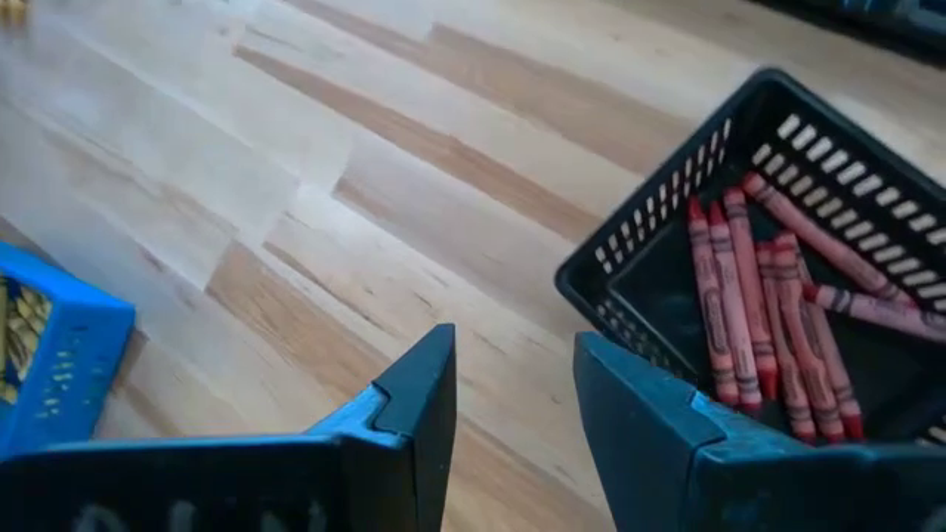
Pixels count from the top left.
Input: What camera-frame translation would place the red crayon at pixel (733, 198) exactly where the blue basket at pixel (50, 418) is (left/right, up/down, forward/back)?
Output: 35 centimetres to the left, then 11 centimetres down, then 5 centimetres forward
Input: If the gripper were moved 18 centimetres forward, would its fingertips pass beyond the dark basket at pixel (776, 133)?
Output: yes
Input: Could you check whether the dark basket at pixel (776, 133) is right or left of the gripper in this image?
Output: right
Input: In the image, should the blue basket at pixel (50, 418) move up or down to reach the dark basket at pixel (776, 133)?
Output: up
